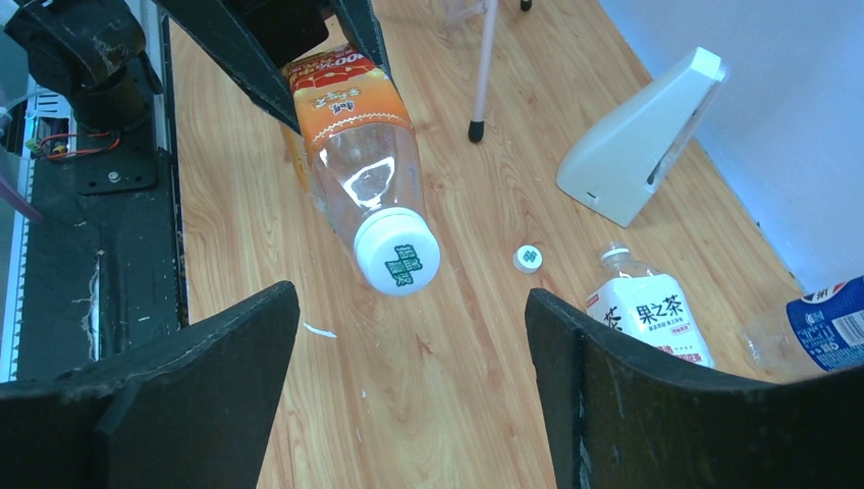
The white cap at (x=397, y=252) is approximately 2.9 centimeters in width.
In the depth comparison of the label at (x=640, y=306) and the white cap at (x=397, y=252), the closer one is the white cap.
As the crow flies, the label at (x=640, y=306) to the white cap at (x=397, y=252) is 33.5 centimeters.
